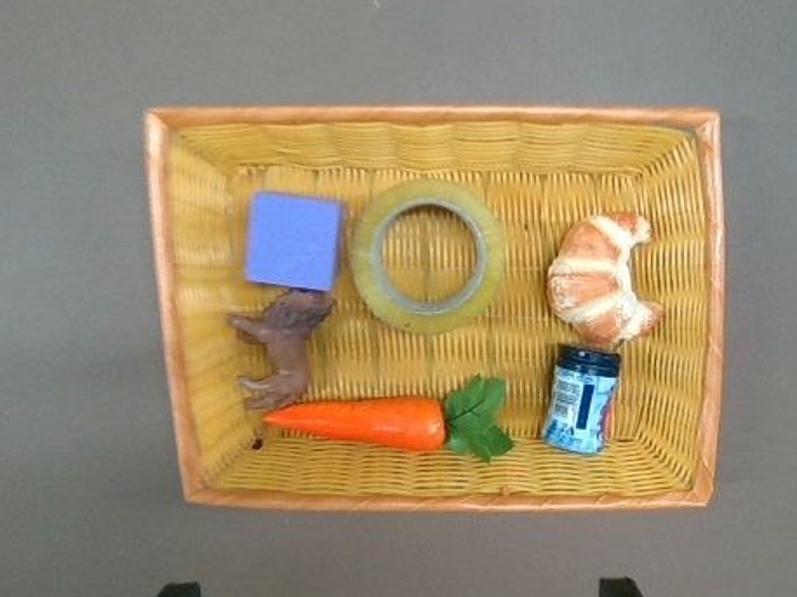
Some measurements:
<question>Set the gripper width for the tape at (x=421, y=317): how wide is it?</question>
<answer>About 4.3 inches</answer>
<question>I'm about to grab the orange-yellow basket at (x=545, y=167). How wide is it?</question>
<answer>About 15.7 inches</answer>
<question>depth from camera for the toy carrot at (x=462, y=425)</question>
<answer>About 20.5 inches</answer>
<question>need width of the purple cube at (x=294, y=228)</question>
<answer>About 2.4 inches</answer>
